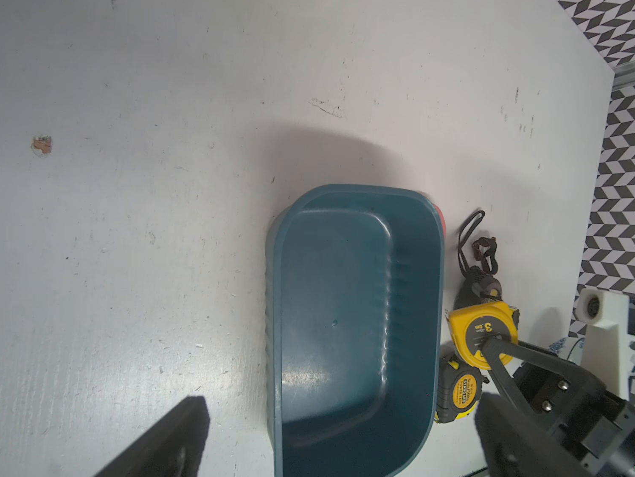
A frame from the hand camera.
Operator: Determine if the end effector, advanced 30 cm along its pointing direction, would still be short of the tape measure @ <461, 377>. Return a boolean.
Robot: false
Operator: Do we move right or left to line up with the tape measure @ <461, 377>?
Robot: right
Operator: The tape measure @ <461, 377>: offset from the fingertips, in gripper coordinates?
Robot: right 17.6 cm, down 22.5 cm and forward 18.5 cm
